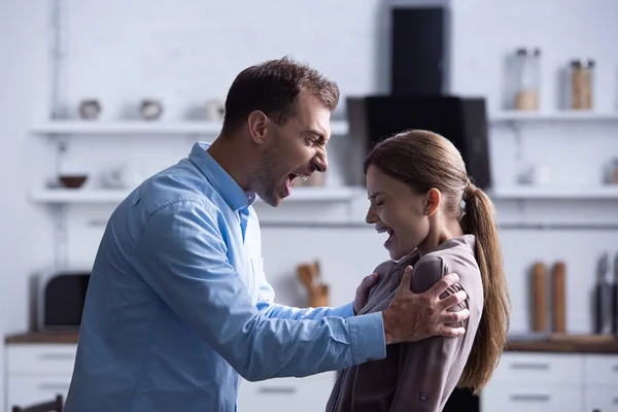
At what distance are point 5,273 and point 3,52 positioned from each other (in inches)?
42.9

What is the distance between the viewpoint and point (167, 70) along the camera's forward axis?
32.6 ft

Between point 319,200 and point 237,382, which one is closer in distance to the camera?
point 237,382

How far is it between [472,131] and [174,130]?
155 cm

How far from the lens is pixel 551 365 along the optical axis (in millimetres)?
8441

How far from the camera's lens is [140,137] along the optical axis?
32.6 ft

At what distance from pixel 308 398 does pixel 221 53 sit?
2.19 meters

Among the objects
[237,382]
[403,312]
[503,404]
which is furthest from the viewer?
[503,404]

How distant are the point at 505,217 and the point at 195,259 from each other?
6113 millimetres

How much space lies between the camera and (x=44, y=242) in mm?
9816

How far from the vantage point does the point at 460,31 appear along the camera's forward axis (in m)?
9.62

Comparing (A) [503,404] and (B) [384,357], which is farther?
(A) [503,404]

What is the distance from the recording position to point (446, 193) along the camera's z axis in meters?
3.77

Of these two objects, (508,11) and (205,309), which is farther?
(508,11)

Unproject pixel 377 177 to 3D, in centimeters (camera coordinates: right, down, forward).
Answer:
(14, -6, 376)

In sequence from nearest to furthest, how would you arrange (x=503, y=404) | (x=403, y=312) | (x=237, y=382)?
(x=403, y=312) → (x=237, y=382) → (x=503, y=404)

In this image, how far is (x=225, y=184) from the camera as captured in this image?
4.05 metres

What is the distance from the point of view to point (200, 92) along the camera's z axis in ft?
32.5

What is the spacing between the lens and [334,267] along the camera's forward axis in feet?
31.9

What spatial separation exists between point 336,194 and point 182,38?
4.36ft

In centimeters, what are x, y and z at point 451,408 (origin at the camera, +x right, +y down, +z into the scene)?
(66, 93, 830)

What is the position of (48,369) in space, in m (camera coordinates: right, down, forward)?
(-1.27, 0.80, 8.84)

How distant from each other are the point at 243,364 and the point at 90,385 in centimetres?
46
